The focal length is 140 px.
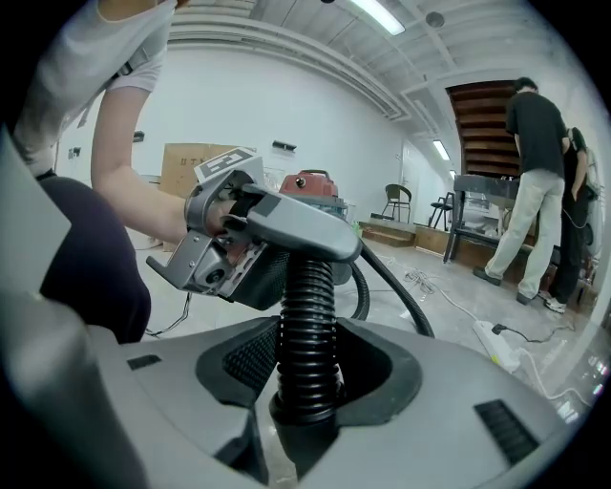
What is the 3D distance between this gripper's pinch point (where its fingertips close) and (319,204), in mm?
421

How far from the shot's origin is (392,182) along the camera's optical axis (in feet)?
9.06

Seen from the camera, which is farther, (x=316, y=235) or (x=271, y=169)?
(x=271, y=169)

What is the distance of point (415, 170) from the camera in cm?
310.3

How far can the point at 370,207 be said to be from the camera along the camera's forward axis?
259.7cm

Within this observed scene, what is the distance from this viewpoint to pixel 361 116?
6.515 ft

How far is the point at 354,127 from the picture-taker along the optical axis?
78.33 inches

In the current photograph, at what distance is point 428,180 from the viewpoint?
11.765 feet

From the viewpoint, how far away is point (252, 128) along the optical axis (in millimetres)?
1379

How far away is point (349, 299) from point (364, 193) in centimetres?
240.9

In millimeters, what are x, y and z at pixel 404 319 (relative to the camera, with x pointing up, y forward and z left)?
(-242, 391, -318)

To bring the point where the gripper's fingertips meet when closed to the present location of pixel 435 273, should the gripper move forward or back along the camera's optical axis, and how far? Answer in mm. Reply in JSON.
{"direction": "forward", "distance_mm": 700}

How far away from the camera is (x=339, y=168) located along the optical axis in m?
2.06

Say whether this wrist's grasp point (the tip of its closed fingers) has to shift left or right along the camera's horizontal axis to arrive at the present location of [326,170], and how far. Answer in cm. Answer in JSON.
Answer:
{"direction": "right", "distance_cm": 29.6}

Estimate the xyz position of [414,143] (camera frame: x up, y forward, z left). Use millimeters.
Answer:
(2758, 2864, -2901)

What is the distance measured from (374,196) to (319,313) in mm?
2987

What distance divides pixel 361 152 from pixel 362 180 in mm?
496

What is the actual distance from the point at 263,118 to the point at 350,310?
2130 millimetres

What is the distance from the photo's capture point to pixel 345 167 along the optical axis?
2.10 metres

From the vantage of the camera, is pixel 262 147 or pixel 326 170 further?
pixel 326 170

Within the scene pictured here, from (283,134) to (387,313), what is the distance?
208.8 centimetres

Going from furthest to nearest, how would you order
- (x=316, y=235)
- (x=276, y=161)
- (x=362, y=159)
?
(x=362, y=159) → (x=276, y=161) → (x=316, y=235)

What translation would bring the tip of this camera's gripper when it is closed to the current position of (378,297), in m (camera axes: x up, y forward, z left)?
(-0.152, 0.413, -0.288)

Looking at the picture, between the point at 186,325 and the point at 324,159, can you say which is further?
the point at 324,159

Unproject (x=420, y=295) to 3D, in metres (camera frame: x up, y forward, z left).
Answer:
(-0.224, 0.532, -0.510)

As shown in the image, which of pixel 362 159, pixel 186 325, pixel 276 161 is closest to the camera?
pixel 186 325

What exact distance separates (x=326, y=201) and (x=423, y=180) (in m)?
4.85
